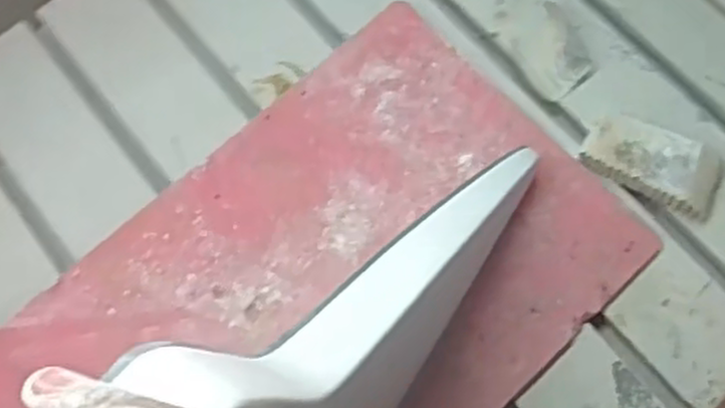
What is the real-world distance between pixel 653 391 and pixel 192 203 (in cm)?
42.3

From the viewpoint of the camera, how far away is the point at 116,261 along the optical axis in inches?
27.56

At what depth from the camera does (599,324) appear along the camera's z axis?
0.617 m

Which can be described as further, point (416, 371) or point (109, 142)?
point (109, 142)

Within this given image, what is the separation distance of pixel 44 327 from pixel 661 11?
1.999 ft

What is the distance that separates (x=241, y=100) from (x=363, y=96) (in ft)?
0.374

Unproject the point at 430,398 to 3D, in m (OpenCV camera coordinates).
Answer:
(0.054, 0.153, 0.609)

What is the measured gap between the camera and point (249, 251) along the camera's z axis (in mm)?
681

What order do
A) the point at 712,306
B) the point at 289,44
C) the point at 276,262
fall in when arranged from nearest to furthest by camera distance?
the point at 712,306 < the point at 276,262 < the point at 289,44

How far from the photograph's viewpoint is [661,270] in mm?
617

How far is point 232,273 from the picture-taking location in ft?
2.216

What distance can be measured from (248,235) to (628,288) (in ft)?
1.069

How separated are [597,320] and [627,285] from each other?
3.8cm

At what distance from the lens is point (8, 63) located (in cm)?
79.5

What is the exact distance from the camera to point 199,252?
68.9cm

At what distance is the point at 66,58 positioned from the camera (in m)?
0.786

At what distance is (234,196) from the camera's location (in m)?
0.700

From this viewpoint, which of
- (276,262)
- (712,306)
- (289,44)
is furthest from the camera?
(289,44)

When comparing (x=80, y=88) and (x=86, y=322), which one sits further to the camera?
(x=80, y=88)

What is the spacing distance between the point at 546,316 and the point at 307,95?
0.290 meters

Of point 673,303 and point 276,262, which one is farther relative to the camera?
point 276,262

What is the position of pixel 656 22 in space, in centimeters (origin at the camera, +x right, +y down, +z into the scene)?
(27.8, -17.2, 69.9)

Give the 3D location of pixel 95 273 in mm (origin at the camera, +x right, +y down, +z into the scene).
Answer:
(-224, 59, 699)
